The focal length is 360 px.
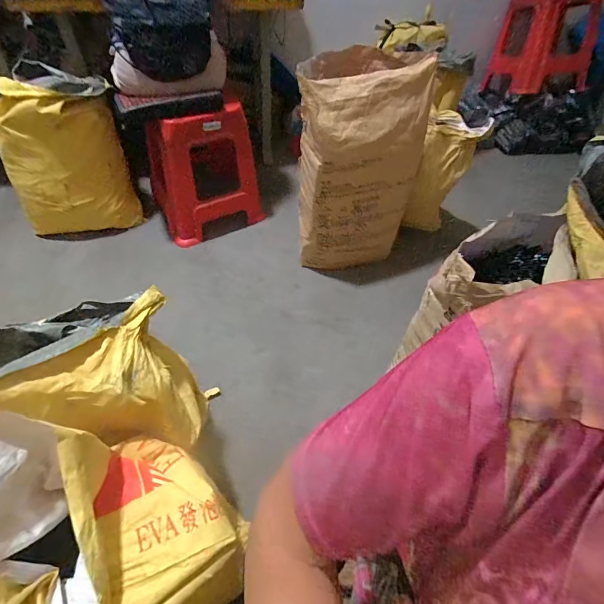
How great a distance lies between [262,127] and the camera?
81.59 inches

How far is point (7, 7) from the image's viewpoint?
3.679 ft

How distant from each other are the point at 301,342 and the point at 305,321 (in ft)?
0.237

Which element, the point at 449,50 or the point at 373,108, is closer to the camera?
the point at 373,108

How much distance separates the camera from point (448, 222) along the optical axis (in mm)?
1561

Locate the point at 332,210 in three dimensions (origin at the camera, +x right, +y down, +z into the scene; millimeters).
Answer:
(99, -297, 1154)

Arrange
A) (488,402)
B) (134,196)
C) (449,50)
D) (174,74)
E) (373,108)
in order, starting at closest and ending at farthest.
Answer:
(488,402)
(373,108)
(174,74)
(134,196)
(449,50)

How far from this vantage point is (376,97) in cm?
101.2

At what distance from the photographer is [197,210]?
147.3 cm

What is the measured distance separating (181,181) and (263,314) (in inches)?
24.66

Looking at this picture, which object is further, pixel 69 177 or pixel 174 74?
pixel 69 177

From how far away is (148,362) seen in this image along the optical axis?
2.154 ft

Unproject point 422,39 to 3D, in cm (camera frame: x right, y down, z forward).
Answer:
(66.1, -144.2, 191.6)

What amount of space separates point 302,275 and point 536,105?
5.356 ft

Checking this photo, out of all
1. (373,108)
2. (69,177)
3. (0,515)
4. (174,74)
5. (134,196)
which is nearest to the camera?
(0,515)

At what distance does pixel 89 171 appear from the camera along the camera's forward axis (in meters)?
1.289

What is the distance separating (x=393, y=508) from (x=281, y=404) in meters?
0.961

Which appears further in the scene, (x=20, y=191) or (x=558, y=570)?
(x=20, y=191)

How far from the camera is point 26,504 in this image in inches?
18.95

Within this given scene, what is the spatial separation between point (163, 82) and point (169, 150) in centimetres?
23.3

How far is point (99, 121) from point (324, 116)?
0.784 m

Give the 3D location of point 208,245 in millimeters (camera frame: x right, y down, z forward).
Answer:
(-393, -238, 1486)

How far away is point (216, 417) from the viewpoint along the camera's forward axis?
1067mm
